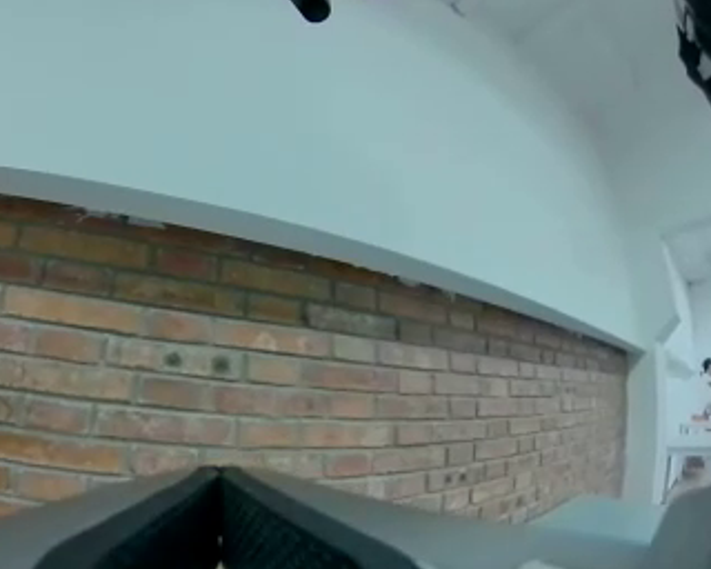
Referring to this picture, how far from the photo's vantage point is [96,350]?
0.39 metres

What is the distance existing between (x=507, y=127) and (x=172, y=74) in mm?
1064

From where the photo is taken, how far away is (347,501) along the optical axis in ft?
0.28

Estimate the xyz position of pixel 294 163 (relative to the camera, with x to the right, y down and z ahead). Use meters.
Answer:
(-0.090, -0.198, 0.530)

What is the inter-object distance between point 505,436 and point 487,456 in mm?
102

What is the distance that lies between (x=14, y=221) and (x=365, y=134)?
25.94 inches

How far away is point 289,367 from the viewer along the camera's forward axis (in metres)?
0.59

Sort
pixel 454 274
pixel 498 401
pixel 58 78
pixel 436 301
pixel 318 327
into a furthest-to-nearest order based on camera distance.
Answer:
1. pixel 498 401
2. pixel 436 301
3. pixel 454 274
4. pixel 318 327
5. pixel 58 78

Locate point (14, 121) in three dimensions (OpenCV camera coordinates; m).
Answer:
(-0.426, -0.246, 0.269)

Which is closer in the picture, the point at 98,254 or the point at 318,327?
the point at 98,254

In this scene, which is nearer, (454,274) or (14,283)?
(14,283)

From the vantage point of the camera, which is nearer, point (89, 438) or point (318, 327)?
point (89, 438)

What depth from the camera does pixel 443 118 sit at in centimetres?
86.5

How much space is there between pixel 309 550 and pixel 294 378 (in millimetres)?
546

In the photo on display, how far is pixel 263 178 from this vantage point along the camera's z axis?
0.49 meters

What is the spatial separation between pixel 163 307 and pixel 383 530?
1.672 feet

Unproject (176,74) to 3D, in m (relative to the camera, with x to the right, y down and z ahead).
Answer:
(-0.255, -0.351, 0.440)

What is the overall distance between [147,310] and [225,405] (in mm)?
208

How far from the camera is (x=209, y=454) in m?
0.46

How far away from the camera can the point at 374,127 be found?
68.0cm

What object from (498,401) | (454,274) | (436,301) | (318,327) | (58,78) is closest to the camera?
(58,78)

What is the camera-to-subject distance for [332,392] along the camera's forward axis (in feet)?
2.07

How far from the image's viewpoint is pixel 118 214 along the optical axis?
45.6 centimetres
